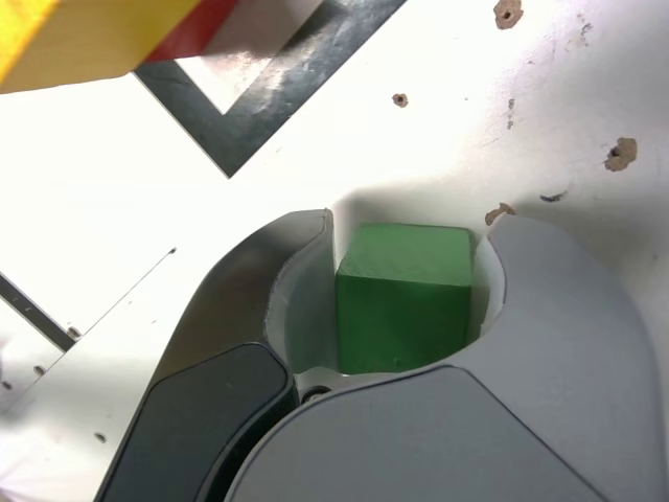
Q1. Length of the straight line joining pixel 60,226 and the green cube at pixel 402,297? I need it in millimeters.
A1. Best guess: 188 mm.

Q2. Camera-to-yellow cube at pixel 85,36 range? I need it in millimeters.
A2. Roughly 84 mm.

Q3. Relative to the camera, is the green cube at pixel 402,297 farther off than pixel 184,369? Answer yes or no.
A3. yes

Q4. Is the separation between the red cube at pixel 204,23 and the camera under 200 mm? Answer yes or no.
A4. yes

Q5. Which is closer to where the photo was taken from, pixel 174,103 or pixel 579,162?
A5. Closer: pixel 579,162

